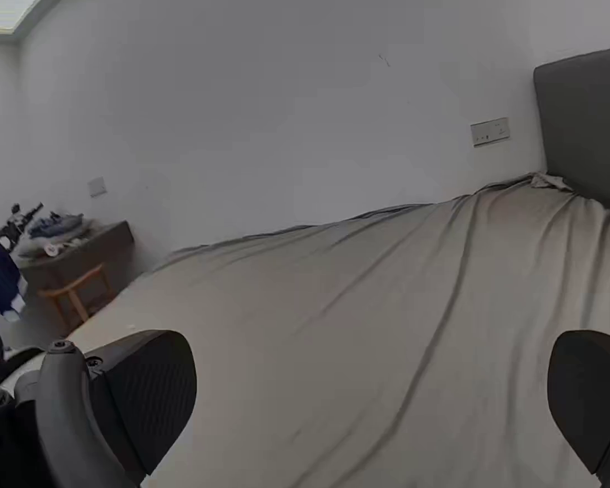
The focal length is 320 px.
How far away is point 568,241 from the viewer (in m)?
0.64

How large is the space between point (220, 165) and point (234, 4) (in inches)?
30.33

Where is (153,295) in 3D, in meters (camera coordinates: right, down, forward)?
(-0.627, 0.226, 1.225)

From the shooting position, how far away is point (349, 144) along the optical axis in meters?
1.30

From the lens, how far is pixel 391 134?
1.24 meters

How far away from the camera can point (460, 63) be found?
3.413 feet

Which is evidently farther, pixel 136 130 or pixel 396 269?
pixel 136 130

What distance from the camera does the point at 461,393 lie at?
437 mm

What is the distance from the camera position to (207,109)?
138.6cm

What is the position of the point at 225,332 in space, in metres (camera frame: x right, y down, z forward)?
(-0.219, 0.242, 0.843)

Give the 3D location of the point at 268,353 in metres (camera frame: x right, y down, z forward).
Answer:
(-0.091, 0.251, 0.712)

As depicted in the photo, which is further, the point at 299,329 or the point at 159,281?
the point at 159,281

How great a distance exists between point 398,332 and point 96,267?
1.58m

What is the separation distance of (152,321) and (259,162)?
2.720 ft

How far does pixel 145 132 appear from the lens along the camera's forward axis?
1.52 meters

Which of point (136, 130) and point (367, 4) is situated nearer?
point (367, 4)

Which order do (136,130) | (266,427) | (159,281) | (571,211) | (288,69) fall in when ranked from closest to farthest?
(266,427) < (571,211) < (288,69) < (159,281) < (136,130)

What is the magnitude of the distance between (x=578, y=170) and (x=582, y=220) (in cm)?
28.8

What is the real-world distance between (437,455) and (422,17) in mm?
1417

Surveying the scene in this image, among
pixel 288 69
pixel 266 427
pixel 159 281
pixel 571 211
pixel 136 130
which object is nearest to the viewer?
pixel 266 427

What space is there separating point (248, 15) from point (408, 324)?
138.6 cm

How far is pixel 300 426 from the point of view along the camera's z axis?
0.50 meters

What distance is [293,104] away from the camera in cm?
128.6
